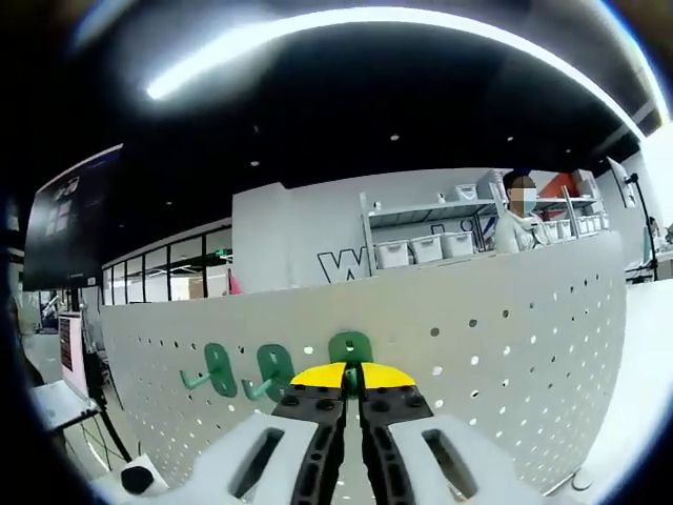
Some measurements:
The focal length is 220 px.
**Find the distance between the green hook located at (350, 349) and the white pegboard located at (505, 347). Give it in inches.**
Around 4.1 in, point to point.

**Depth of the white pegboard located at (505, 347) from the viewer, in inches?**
It's about 4.4 in away.

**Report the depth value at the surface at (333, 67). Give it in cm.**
The surface at (333, 67) sits about 137.6 cm away.

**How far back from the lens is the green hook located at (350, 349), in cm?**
About 12.2 cm from the camera.

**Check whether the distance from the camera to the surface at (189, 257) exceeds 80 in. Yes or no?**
Yes.

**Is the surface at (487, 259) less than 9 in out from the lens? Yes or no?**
Yes.

